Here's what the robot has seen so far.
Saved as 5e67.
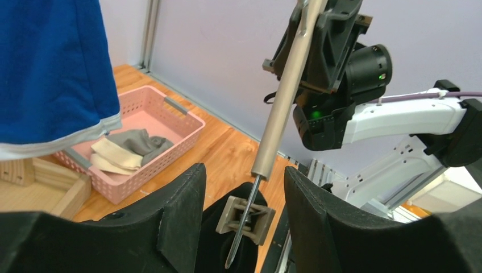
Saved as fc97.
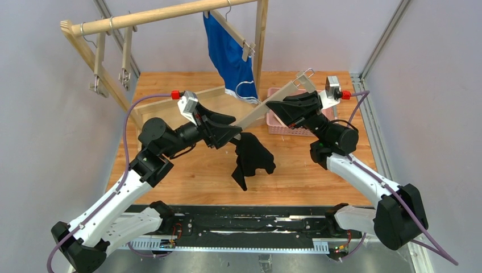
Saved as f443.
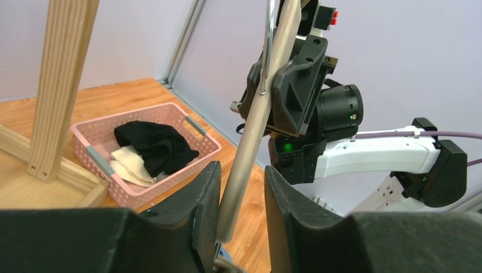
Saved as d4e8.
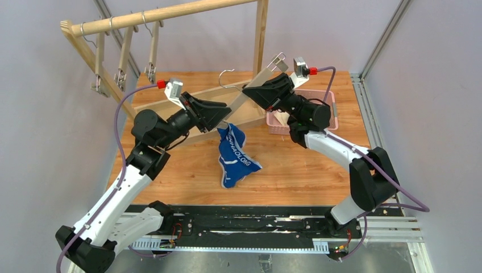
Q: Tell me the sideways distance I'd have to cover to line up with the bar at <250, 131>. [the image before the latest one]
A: Just about 0.004 m to the right.
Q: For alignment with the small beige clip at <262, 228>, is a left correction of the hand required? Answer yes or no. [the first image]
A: no
